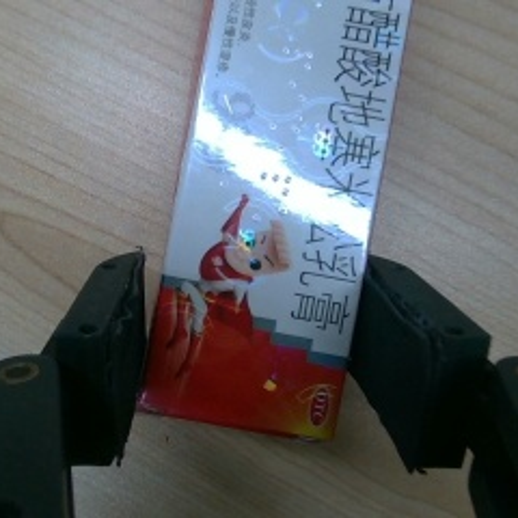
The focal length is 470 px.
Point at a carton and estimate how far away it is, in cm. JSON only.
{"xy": [294, 100], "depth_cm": 8.2}
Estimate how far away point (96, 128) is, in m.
0.119
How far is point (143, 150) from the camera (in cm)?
11.9
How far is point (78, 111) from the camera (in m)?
0.119
